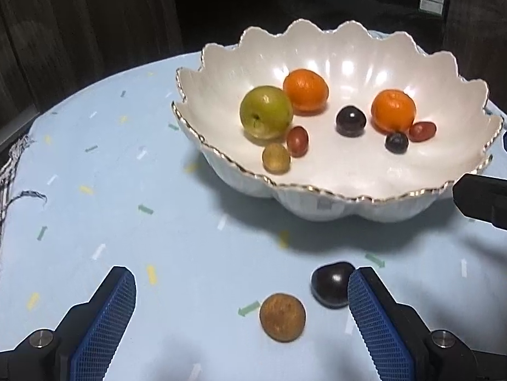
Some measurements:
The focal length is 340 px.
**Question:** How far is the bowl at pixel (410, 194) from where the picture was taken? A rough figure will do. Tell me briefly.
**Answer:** About 6 inches.

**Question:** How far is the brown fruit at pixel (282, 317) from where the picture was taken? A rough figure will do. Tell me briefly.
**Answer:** About 7 inches.

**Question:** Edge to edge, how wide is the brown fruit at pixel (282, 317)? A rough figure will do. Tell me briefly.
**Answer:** Probably around 1 inch.

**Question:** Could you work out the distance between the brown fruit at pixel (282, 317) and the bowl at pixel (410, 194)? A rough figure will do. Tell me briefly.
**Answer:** Looks like 4 inches.

